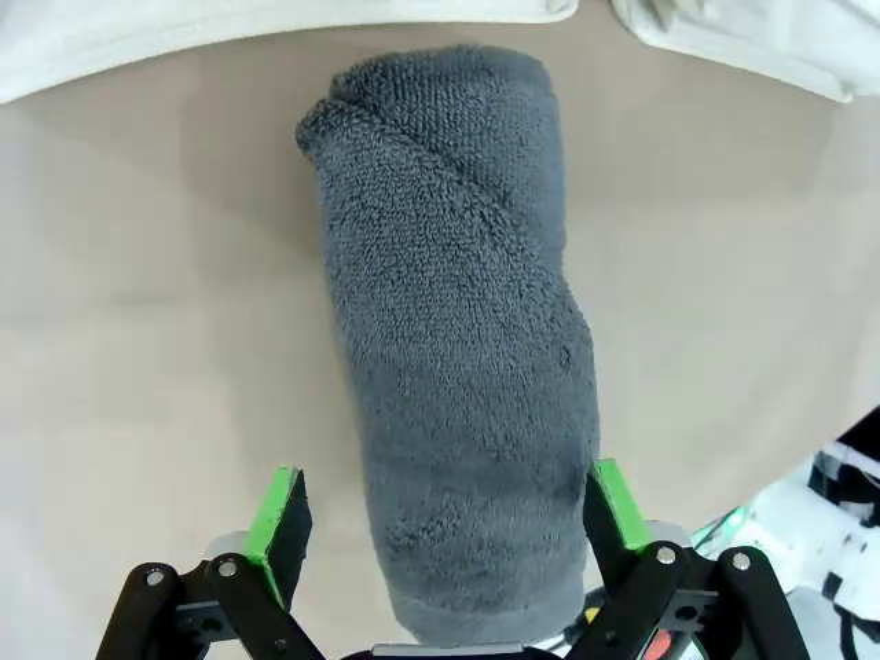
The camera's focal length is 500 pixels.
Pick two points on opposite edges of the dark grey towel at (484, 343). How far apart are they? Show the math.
Real size ≈ 7.7 cm
Endpoints: (346, 364), (589, 328)
Size in the image = √((589 - 346)² + (364 - 328)²) = 246 px
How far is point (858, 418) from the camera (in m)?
0.40
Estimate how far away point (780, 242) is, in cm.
28.1
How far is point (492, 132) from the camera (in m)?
0.13
